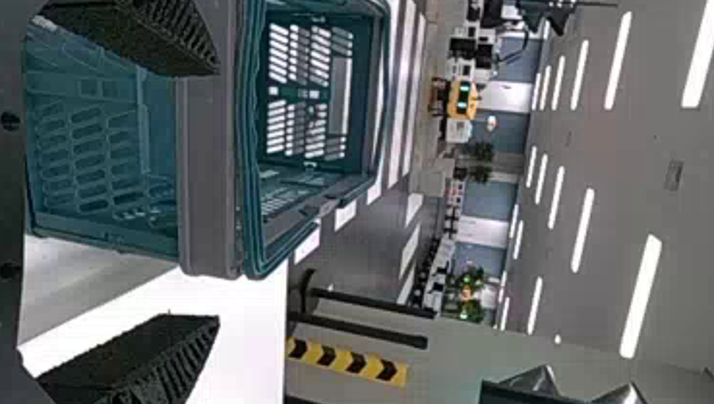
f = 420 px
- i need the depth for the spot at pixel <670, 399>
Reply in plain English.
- About 92.8in from the camera.
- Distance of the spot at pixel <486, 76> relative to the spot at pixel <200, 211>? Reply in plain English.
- About 380.1in apart.
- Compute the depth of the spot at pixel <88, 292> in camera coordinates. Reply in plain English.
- I'd say 12.3in.
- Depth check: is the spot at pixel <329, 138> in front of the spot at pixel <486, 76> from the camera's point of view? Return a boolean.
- True
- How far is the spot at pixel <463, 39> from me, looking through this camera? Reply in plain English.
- 327.5in.
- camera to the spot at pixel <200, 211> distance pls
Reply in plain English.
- The spot at pixel <200, 211> sits about 9.0in away.
